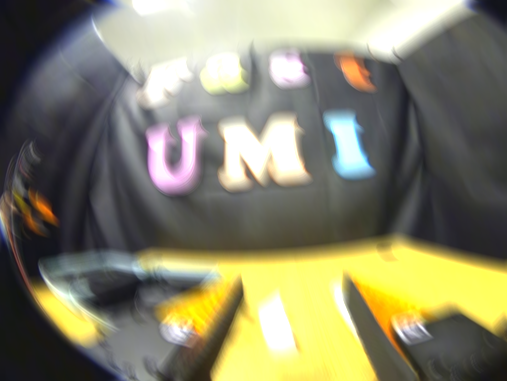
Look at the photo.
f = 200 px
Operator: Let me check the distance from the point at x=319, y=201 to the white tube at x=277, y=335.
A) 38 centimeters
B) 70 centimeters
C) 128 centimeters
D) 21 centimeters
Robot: B
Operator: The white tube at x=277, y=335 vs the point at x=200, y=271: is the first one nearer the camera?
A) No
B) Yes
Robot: B
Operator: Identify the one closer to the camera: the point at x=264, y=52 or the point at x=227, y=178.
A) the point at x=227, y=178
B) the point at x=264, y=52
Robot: A
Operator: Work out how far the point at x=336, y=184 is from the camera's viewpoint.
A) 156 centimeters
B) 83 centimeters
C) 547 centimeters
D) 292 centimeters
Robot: B
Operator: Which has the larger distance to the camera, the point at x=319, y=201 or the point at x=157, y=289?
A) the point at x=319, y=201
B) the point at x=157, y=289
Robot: A
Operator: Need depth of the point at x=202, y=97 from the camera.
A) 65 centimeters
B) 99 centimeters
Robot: B
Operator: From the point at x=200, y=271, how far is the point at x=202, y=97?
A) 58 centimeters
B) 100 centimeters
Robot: B
